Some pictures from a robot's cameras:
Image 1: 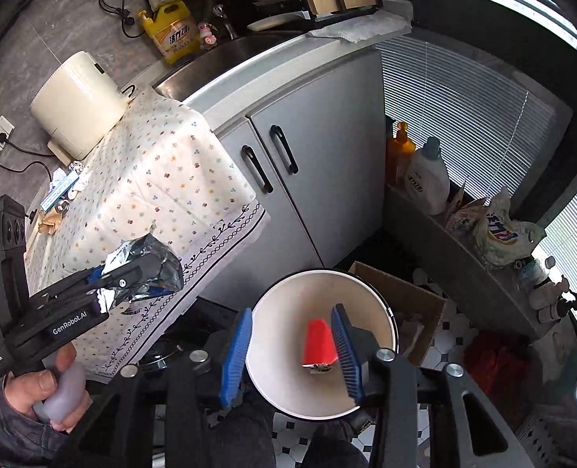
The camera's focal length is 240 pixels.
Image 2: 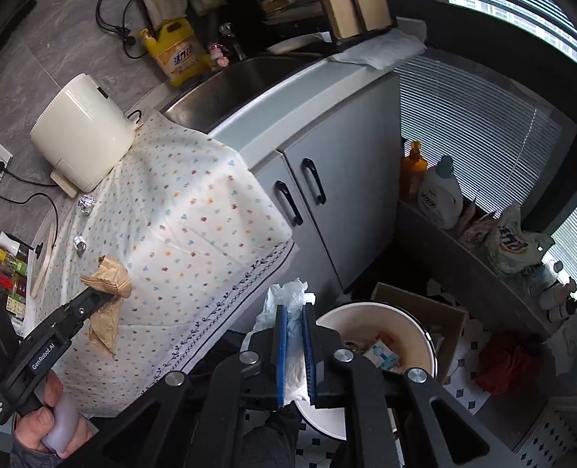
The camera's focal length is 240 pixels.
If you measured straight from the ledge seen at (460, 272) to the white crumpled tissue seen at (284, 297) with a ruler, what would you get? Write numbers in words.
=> thirty-five inches
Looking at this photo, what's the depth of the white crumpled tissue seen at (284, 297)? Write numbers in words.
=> five inches
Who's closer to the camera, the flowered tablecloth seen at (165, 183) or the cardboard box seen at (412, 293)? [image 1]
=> the flowered tablecloth
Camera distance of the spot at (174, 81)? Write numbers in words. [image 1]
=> twenty-one inches
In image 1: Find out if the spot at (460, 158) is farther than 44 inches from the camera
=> no
